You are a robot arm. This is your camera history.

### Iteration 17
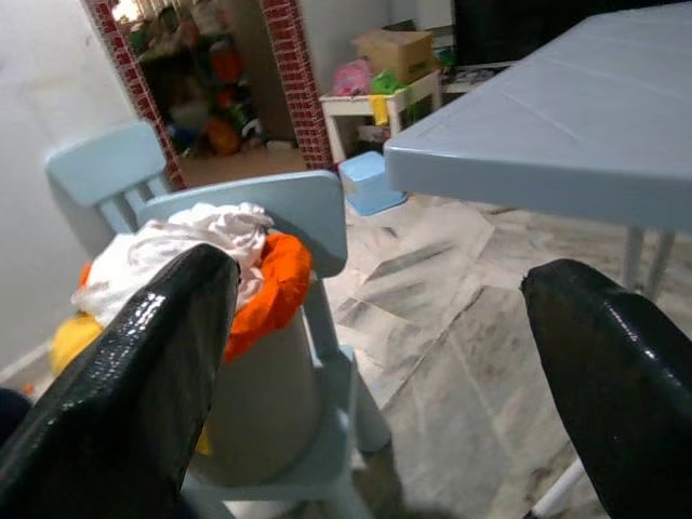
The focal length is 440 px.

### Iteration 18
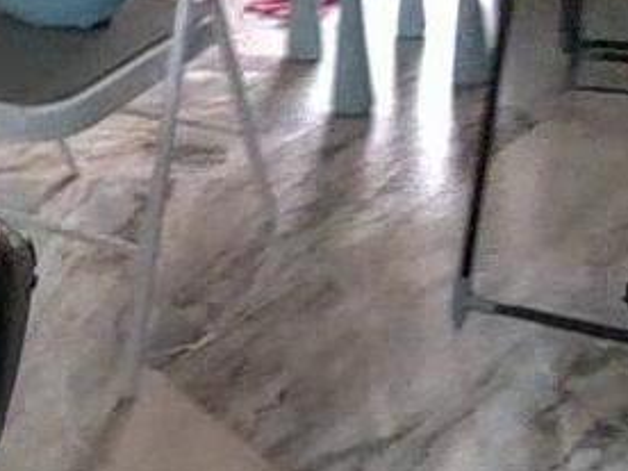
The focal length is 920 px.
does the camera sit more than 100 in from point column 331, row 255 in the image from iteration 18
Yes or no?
No

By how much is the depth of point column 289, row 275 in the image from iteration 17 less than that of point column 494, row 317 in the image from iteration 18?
27.2 in

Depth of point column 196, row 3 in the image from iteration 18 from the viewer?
43.8 in

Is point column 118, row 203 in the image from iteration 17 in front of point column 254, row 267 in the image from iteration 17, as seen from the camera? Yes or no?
No

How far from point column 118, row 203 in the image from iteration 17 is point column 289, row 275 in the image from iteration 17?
47.4 in

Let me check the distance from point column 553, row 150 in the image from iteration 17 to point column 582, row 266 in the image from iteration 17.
11.1 in

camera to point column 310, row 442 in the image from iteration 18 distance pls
42.5 in

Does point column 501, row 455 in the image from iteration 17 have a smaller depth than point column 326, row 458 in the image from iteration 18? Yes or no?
Yes

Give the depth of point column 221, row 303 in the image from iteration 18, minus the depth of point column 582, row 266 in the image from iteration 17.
47.2 in

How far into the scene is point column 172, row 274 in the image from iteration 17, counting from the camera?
3.2 in

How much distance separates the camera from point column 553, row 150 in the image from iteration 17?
13.2 in

